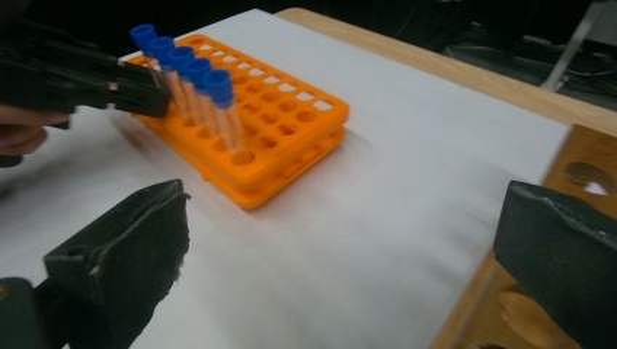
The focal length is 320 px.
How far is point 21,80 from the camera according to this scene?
0.197 m

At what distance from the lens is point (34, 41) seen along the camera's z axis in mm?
227

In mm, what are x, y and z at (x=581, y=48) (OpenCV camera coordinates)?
(1410, -647, 1621)

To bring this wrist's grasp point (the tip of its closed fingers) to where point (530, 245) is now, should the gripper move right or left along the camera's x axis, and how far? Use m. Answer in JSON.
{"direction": "right", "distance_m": 0.045}

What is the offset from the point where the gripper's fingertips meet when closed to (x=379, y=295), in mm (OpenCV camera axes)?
(38, 74, 95)

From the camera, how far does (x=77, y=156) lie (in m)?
0.311

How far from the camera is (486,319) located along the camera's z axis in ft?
0.376

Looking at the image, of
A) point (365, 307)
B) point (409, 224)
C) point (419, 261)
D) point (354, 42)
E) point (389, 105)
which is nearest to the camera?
point (365, 307)

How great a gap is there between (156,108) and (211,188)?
79 millimetres

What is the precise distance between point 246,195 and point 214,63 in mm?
176

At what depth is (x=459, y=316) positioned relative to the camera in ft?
0.598

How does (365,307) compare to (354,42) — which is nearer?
(365,307)

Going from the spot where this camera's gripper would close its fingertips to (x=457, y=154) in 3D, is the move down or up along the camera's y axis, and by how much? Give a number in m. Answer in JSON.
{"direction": "up", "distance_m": 0.025}

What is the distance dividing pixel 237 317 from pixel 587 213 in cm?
18.8

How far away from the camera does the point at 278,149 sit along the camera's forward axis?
0.237m

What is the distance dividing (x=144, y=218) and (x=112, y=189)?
250 mm

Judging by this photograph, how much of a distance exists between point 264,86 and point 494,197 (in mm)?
224

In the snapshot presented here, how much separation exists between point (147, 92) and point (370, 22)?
4.815 ft

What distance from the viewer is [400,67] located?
412 millimetres

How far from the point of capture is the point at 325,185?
0.901ft

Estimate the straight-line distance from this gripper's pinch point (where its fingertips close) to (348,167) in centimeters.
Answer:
17.9

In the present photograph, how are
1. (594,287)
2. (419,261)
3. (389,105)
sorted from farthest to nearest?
(389,105)
(419,261)
(594,287)

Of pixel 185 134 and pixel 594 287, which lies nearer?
pixel 594 287

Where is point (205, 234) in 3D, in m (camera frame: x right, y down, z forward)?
(-0.079, 0.047, 0.243)

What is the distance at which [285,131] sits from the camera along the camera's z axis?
262mm

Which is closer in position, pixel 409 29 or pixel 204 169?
pixel 204 169

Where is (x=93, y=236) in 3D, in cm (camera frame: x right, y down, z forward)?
(-4.2, 1.2, 6.2)
